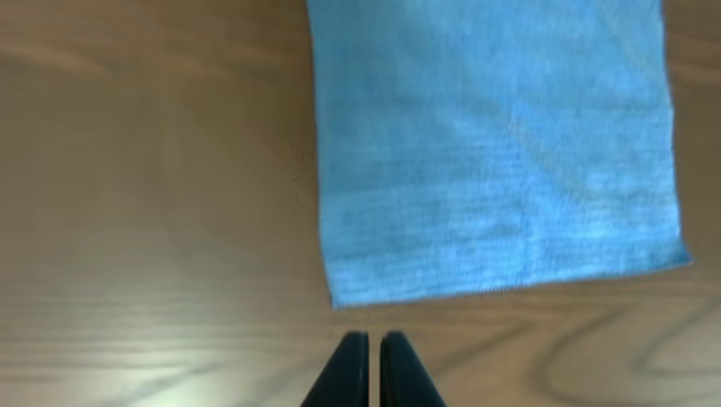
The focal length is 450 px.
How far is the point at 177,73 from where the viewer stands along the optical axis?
276mm

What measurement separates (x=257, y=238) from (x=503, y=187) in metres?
0.177

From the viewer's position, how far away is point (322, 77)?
0.966 ft

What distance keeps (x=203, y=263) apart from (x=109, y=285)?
0.054 metres

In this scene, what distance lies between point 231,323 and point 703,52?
0.440 meters

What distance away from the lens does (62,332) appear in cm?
26.1

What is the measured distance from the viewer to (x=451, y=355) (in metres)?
0.316

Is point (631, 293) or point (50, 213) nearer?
point (50, 213)

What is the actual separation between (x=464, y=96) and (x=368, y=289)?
151 mm

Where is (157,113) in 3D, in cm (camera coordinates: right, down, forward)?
(-12.4, -5.5, 27.3)

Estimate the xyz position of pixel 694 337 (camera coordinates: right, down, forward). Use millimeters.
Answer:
(280, 112, 366)

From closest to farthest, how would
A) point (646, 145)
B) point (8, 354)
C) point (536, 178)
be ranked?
point (8, 354)
point (536, 178)
point (646, 145)

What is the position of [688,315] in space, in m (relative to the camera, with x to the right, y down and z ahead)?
(0.275, 0.094, 0.365)

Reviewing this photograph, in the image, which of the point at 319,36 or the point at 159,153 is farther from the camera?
the point at 319,36

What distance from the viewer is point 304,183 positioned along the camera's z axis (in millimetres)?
293

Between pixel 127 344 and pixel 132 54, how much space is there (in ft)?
0.571

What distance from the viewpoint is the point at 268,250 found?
288 mm

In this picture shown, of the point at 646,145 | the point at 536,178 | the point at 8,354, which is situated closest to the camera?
the point at 8,354

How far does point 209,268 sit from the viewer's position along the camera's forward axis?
279mm

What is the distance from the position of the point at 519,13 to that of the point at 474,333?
0.785 ft

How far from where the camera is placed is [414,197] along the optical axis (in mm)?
307

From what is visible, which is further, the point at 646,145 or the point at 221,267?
the point at 646,145

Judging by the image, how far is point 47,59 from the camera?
26.0cm
